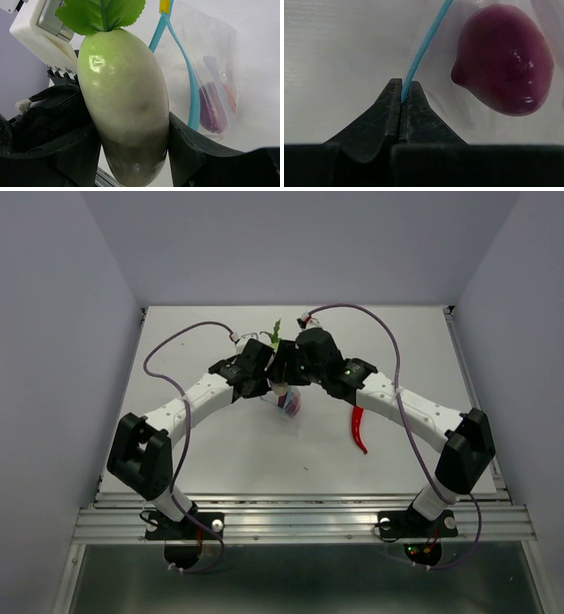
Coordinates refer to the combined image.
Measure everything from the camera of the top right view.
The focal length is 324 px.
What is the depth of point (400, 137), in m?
0.083
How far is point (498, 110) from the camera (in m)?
0.211
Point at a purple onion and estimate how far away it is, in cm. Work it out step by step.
Pixel: (505, 59)
Edge pixels: (462, 28), (548, 90)
Span in pixels = sqrt((548 - 462)^2 + (90 - 28)^2) = 106 px
True span ≈ 6.7 cm
Distance from the camera = focal length * true span / span in pixels = 324 * 6.7 / 106 = 20.5 cm
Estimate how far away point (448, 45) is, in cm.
26.1
